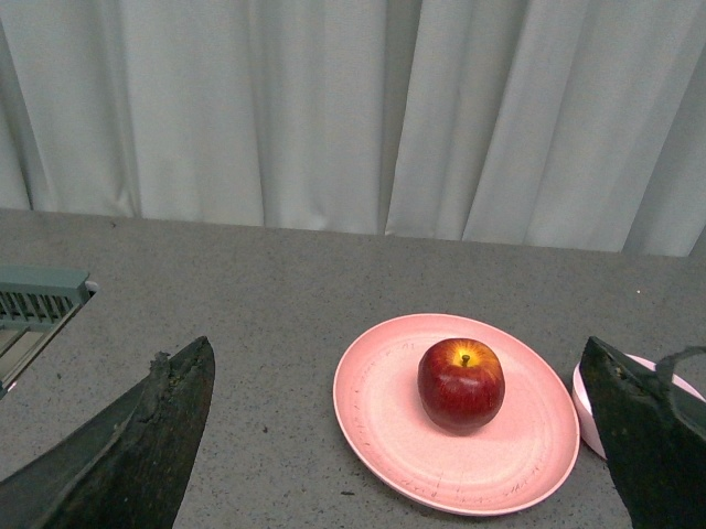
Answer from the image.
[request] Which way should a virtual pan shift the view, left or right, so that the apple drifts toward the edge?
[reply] left
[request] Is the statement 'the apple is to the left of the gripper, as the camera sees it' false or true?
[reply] false
